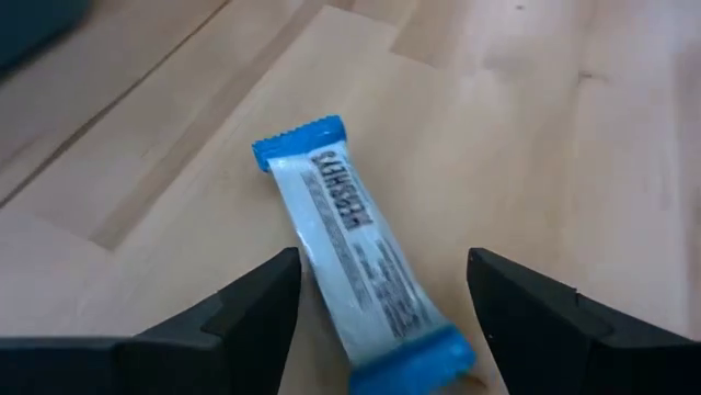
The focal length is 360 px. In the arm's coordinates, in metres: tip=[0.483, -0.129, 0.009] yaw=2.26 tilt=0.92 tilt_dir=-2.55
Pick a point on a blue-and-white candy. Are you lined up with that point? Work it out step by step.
Blue-and-white candy: pixel (353, 252)
Going straight down, the gripper lands at: (386, 262)
Gap right in the picture: about -0.011 m
Gap up in the picture: about 0.000 m
Picture right, in the arm's axes = (cos(yaw), sin(yaw)) = (cos(2.26), sin(2.26)) = (-0.636, 0.772)
Picture up, in the arm's axes = (-sin(yaw), cos(yaw)) = (-0.772, -0.636)
Move = gap right * picture right + gap up * picture up = -0.011 * (-0.636, 0.772) + 0.000 * (-0.772, -0.636) = (0.007, -0.008) m
Goal = tip + move = (0.483, -0.129) + (0.007, -0.008) = (0.490, -0.137) m
Distance to move = sqrt(0.007^2 + (-0.008)^2) = 0.011 m
Lined up (within 0.02 m)? 0.011 < 0.02, so yes
